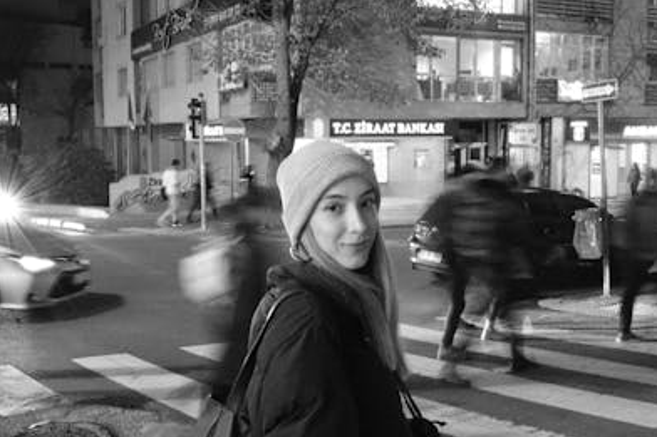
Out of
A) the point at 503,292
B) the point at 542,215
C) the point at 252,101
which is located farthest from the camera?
the point at 252,101

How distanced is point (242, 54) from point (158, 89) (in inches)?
642

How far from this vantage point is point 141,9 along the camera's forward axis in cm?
4309

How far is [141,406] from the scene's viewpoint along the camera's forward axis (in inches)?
274

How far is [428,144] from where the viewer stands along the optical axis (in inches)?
1290

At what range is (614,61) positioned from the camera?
36.8 m

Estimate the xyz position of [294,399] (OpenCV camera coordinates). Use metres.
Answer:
(-0.07, 0.36, 1.74)

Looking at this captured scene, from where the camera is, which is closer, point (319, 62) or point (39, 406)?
point (39, 406)

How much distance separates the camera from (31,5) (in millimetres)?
78070

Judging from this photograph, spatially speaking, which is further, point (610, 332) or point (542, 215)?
point (542, 215)

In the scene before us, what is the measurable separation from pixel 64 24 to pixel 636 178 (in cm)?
5404

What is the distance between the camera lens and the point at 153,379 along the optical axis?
7790 mm

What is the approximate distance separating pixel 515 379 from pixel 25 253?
630 centimetres

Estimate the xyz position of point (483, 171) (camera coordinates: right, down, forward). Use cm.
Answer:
(150, -45, 838)

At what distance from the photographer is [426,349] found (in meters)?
9.16

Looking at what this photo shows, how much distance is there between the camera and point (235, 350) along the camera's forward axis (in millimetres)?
5237

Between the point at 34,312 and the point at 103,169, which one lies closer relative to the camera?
the point at 34,312

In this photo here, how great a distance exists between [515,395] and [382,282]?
17.8ft

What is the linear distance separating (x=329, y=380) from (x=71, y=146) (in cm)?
4156

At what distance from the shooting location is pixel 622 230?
910 cm

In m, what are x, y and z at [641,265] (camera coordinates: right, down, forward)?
(3.26, 0.49, 9.09)

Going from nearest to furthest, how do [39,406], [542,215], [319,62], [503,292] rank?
[39,406] < [503,292] < [542,215] < [319,62]

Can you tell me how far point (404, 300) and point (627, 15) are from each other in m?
28.9
